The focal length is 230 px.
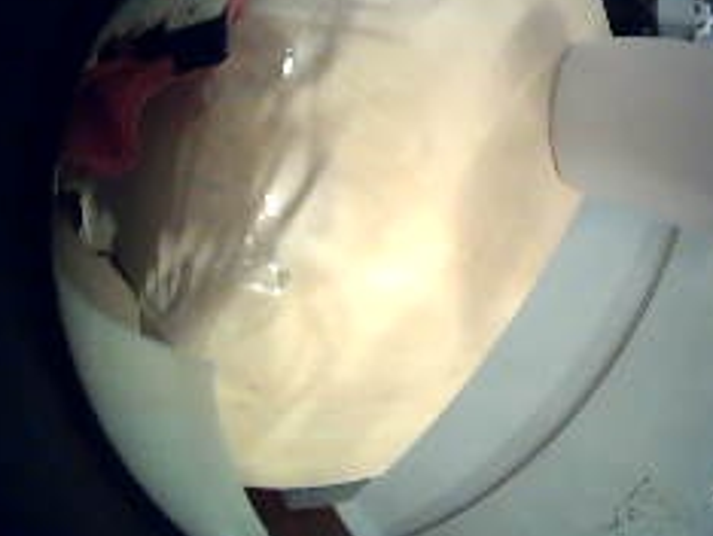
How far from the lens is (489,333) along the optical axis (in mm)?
233

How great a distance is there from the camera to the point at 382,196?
0.391 ft

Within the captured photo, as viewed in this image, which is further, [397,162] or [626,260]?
[626,260]

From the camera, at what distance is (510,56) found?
0.273 feet

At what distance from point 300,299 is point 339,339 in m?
0.042

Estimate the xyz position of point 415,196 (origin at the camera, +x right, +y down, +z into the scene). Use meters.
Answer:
(0.032, -0.041, 0.124)

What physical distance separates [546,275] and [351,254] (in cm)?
68.1

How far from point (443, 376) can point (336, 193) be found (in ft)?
0.743

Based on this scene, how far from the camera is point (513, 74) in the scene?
0.298ft

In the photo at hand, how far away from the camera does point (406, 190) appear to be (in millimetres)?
121

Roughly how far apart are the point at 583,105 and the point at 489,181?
9.9 centimetres

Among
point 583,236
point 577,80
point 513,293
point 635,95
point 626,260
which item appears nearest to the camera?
point 635,95

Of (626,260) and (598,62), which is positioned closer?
(598,62)

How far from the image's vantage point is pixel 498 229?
157 millimetres

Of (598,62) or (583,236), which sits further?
(583,236)

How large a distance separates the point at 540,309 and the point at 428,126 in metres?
0.682

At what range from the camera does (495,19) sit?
0.069 m

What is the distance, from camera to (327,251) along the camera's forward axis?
0.417 feet

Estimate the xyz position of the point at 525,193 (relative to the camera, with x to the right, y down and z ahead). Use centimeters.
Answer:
(13.7, -6.1, 14.7)

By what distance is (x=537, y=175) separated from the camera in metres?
0.140

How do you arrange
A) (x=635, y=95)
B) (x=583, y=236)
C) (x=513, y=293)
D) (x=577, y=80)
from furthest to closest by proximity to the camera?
1. (x=583, y=236)
2. (x=513, y=293)
3. (x=577, y=80)
4. (x=635, y=95)

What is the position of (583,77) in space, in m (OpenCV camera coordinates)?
(0.148, -0.139, 0.069)

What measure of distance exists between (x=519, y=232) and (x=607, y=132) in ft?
0.384
